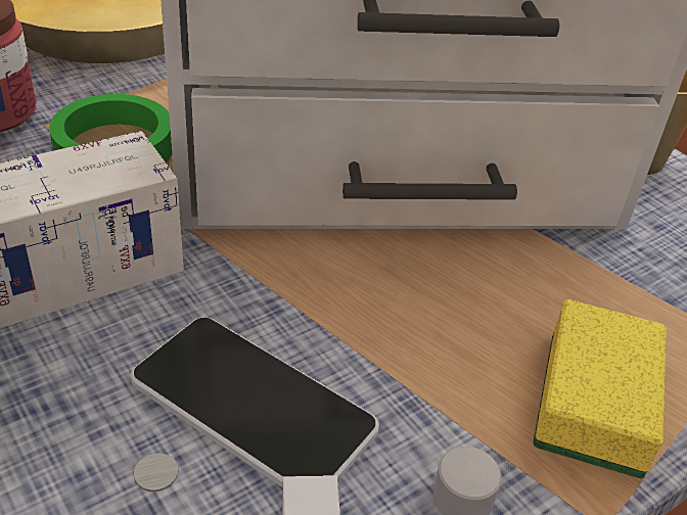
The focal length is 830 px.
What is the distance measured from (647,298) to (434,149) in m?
0.19

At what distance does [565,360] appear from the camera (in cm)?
50.0

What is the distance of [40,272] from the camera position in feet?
1.72

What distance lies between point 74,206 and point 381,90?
34.7 centimetres

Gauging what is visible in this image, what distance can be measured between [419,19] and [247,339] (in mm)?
230

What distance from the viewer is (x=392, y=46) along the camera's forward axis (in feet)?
1.74

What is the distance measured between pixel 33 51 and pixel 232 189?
14.17 inches

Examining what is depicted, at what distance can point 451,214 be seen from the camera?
0.62m

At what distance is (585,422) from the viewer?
18.37 inches

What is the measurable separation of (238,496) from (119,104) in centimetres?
39.8

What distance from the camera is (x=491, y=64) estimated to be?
54.5 centimetres

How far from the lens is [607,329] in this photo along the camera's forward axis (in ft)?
1.72

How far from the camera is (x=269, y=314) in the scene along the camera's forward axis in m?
0.56

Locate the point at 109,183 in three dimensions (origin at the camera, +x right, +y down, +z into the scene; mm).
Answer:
(-149, -47, 527)

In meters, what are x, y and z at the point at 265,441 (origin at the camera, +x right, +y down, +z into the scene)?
(-0.045, 0.106, 0.473)

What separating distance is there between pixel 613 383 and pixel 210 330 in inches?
9.97

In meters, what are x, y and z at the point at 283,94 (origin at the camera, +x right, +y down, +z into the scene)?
(-0.040, -0.109, 0.551)

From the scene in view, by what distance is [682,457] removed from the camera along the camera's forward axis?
49.6 cm
